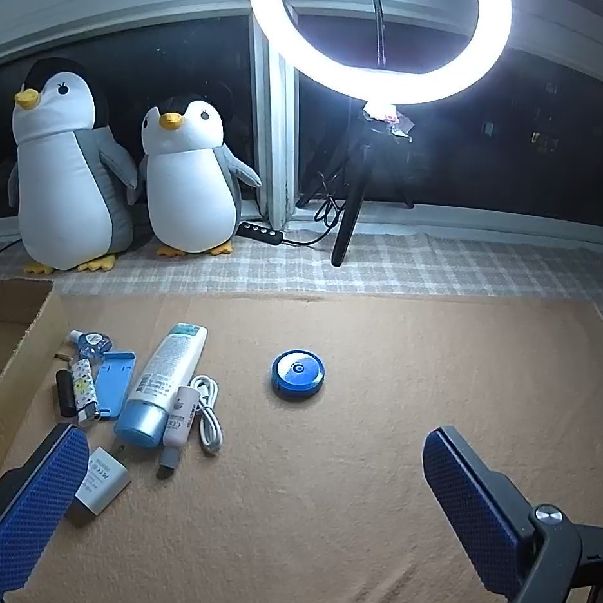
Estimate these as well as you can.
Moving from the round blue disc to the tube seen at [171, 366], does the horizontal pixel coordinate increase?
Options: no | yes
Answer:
no
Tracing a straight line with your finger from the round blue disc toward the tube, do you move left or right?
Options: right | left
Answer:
left
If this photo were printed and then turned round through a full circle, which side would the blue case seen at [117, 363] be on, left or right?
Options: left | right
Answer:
left
